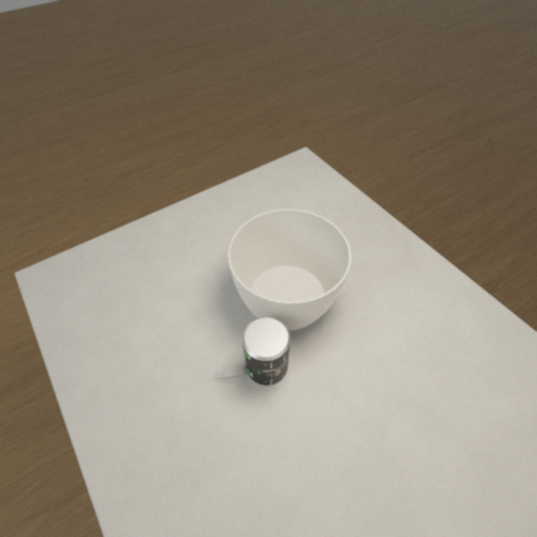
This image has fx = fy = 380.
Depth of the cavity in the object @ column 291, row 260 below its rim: 13.4 cm
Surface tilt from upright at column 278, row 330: 89°
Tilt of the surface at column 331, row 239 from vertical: 5°
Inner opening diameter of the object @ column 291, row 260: 20.2 cm
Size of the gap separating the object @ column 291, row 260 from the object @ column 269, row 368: 1.1 cm
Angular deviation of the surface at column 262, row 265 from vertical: 20°
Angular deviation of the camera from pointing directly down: 38°
